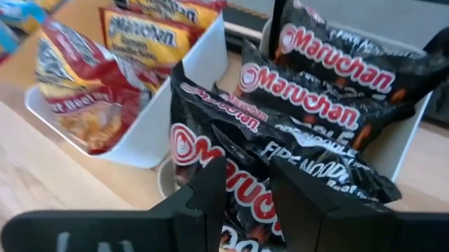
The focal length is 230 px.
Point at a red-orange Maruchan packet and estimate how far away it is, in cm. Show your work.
Location: (97, 94)
Endpoints: (35, 67), (134, 120)
Span in pixels = √((134 − 35)² + (120 − 67)²) = 112 px
True span ≈ 10.4 cm
Distance from the camera = focal length × true span ÷ span in pixels = 230 × 10.4 ÷ 112 = 21.4 cm
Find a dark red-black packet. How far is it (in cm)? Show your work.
Location: (396, 75)
Endpoints: (271, 25), (435, 87)
Span in pixels = √((435 − 271)² + (87 − 25)²) = 175 px
True span ≈ 13.0 cm
Distance from the camera = focal length × true span ÷ span in pixels = 230 × 13.0 ÷ 175 = 17.1 cm
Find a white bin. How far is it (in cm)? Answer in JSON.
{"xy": [139, 151], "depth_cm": 21.7}
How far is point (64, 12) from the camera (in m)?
0.297
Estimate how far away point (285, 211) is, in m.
0.083
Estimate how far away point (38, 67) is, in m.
0.206
